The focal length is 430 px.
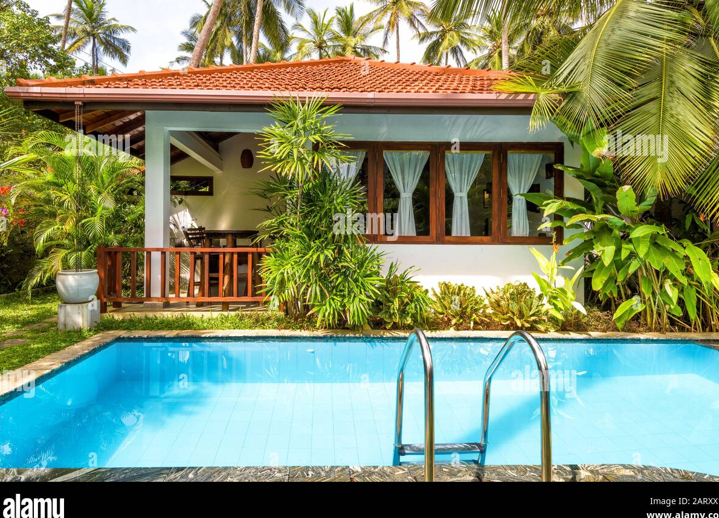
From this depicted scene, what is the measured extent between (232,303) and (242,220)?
3.93m

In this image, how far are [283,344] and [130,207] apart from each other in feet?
20.1

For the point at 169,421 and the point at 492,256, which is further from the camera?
the point at 492,256

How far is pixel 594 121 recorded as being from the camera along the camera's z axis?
559cm

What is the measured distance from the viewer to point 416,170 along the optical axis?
7740 mm

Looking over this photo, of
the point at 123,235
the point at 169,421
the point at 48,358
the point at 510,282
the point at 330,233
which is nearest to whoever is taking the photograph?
the point at 169,421

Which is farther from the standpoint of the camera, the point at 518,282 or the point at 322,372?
the point at 518,282

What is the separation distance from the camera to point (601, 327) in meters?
6.64

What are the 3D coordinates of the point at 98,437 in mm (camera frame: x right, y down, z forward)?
(-2062, 1412, 3418)

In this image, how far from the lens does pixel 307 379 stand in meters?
4.86

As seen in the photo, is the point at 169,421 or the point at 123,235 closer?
the point at 169,421

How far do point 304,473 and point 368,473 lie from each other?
35cm

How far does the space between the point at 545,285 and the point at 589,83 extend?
114 inches

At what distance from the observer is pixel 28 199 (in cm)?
759

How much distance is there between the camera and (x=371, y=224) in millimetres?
7657

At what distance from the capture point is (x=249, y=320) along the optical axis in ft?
22.0

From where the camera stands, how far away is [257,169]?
39.1ft

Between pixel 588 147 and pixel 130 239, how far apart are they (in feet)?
28.8

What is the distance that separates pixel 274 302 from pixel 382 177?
2948mm

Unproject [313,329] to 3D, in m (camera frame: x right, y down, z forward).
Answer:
(-0.69, 1.06, 6.43)

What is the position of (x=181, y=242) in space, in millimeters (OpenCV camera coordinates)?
(-4921, -463, 11840)

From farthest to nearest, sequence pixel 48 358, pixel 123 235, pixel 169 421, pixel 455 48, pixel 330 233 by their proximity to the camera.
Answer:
pixel 455 48 > pixel 123 235 > pixel 330 233 > pixel 48 358 > pixel 169 421

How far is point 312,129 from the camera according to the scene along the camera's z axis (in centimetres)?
624
